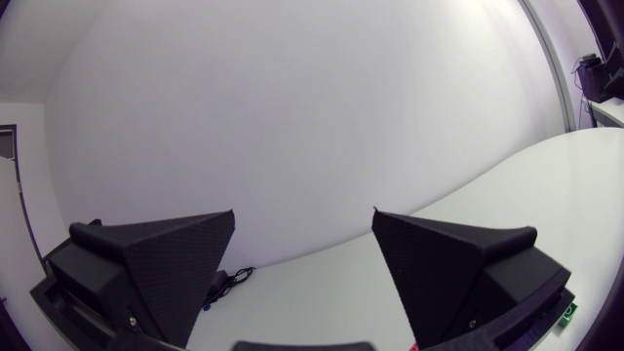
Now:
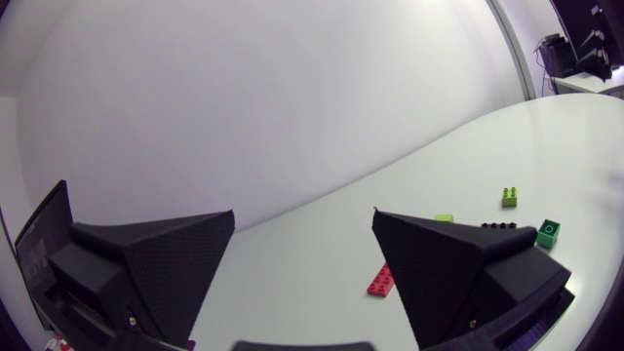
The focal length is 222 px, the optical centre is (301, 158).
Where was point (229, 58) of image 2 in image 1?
[273, 86]
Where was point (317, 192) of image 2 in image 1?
[361, 229]
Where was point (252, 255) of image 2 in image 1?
[295, 296]
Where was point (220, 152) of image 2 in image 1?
[264, 186]
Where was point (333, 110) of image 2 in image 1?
[383, 147]
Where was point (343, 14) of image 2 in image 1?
[392, 39]
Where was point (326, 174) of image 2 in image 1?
[371, 211]
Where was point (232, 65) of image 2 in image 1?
[276, 95]
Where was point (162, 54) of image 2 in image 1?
[198, 78]
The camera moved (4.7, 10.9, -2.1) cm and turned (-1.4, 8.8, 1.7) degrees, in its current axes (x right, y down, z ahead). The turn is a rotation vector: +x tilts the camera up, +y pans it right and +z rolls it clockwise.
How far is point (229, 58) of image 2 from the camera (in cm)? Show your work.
In image 1: (273, 86)
Lens distortion: too large to triangulate
Estimated depth ~ 72.6 cm
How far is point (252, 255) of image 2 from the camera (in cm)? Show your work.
In image 1: (295, 296)
Lens distortion: too large to triangulate
Estimated depth ~ 56.0 cm
